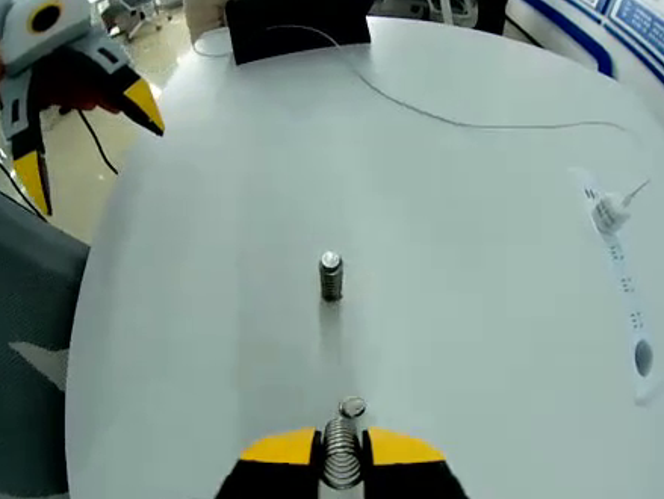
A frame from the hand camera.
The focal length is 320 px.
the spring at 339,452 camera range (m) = 0.093
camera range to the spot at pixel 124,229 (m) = 0.285
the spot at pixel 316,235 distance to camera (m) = 0.275
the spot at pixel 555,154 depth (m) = 0.336
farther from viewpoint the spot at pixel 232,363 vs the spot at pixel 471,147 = spot at pixel 471,147
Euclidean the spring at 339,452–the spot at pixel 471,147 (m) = 0.343
